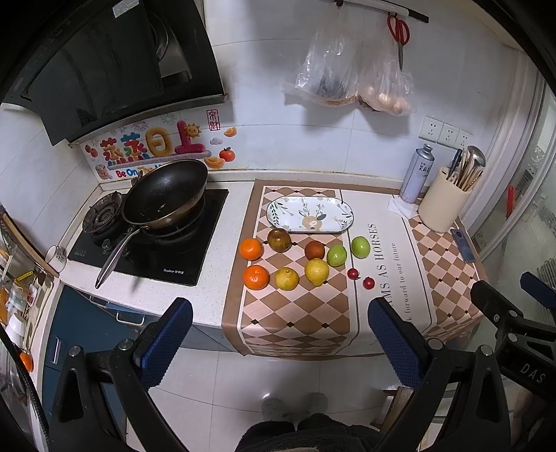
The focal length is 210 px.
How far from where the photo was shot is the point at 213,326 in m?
0.467

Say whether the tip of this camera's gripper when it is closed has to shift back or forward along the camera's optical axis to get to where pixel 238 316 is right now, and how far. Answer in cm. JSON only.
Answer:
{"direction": "forward", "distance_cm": 34.6}

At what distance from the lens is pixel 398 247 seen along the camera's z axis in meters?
0.591

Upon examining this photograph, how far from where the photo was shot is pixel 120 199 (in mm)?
709

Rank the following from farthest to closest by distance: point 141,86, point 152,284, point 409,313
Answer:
point 152,284
point 409,313
point 141,86

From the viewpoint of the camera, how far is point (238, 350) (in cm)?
60.7

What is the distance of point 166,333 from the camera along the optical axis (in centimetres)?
7.7

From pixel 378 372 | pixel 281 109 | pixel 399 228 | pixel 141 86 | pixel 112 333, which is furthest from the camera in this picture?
pixel 378 372

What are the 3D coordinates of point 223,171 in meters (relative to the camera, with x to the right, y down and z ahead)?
(-0.215, -0.249, 0.786)

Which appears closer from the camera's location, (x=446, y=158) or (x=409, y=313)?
(x=409, y=313)

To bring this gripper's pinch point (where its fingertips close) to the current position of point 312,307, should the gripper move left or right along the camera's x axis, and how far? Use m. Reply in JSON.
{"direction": "right", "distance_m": 0.080}

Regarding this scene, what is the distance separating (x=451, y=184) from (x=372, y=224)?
30.7cm

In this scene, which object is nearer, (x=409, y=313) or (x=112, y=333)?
(x=409, y=313)

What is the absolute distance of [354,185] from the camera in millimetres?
783

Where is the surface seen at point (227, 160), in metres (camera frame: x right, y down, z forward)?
(-0.194, -0.283, 0.754)

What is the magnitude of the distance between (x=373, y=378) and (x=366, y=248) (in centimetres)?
91.9

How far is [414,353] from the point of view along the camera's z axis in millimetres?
62

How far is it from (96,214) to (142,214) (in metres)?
0.385

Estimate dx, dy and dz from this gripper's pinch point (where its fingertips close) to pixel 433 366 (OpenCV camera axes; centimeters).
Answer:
(5.7, 1.3, -7.9)

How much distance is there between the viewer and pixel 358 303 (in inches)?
19.20

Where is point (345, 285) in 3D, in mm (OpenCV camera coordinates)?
(171, 128, 522)

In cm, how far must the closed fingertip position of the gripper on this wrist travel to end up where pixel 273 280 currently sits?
41.7

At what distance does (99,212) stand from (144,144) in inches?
14.63

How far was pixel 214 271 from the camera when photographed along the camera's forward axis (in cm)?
55.8

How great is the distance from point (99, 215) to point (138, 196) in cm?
31.7

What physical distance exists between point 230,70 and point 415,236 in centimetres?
79.4

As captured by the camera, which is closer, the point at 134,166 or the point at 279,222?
the point at 279,222
